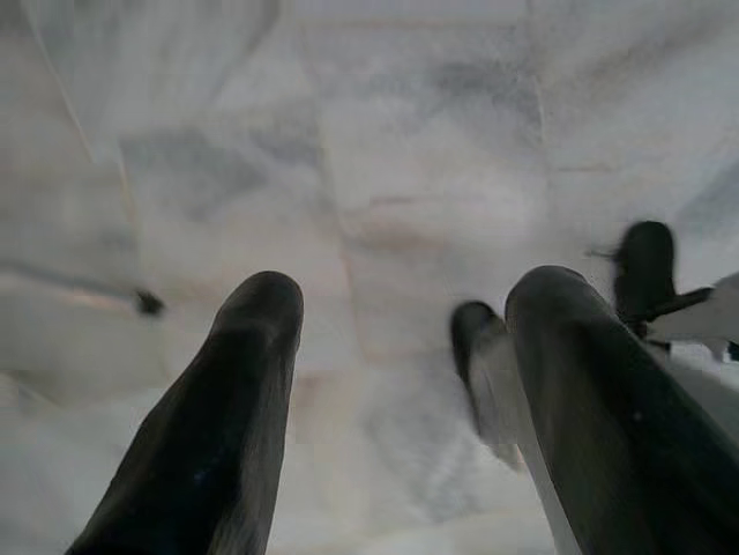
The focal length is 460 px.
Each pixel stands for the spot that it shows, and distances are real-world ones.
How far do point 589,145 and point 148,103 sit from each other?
54.4 cm

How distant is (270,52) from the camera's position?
22.04 inches

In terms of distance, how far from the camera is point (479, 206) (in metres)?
0.571

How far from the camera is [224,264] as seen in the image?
584 mm

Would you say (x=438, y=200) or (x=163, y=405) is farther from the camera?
(x=438, y=200)

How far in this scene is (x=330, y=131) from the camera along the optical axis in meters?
0.567

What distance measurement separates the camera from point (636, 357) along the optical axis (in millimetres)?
67

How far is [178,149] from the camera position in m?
0.574

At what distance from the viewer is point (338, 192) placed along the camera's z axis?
1.885 feet

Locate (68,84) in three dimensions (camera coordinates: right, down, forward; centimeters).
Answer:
(-37.2, -24.3, 57.0)

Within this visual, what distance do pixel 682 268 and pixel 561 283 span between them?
1.979 feet

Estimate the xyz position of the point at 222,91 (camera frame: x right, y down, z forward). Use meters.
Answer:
(-0.180, -0.232, 0.566)

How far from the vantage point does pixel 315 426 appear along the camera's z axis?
597mm

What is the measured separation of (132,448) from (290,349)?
35 millimetres

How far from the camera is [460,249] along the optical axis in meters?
0.577

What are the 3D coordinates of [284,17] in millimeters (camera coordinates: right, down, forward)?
(-102, -317, 555)

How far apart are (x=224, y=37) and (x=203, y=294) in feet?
1.034

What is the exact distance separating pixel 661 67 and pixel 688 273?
0.253 m

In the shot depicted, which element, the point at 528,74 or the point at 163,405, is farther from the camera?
the point at 528,74

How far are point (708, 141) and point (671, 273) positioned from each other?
0.178 m
